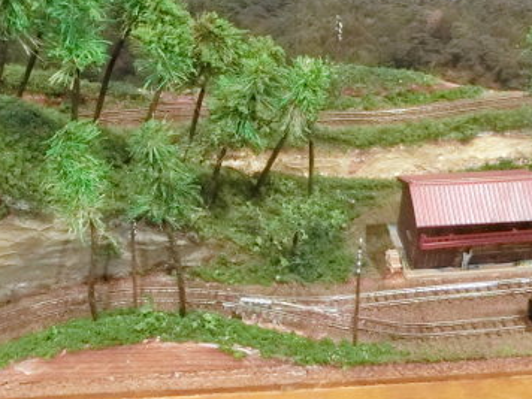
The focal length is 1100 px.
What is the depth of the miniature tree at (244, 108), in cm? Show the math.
Edges: (255, 35), (215, 203)
True size ~ 12.5 cm
Size in pixels = sqrt((255 - 215)**2 + (203 - 35)**2) = 173 px
Distance from the camera = focal length * true size / size in pixels = 1100 * 12.5 / 173 = 79.5 cm
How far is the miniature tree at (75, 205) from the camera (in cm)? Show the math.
Edges: (93, 121), (93, 318)
True size ~ 12.5 cm
Size in pixels = 318 - 121 = 197 px
Distance from the camera = focal length * true size / size in pixels = 1100 * 12.5 / 197 = 69.8 cm
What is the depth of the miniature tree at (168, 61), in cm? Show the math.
Edges: (177, 2), (147, 120)
True size ~ 8.9 cm
Size in pixels = sqrt((177 - 147)**2 + (120 - 2)**2) = 122 px
Distance from the camera = focal length * true size / size in pixels = 1100 * 8.9 / 122 = 80.2 cm
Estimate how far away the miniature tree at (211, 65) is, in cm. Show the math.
Edges: (199, 12), (195, 138)
True size ~ 9.3 cm
Size in pixels = sqrt((199 - 195)**2 + (138 - 12)**2) = 126 px
Distance from the camera = focal length * true size / size in pixels = 1100 * 9.3 / 126 = 81.2 cm
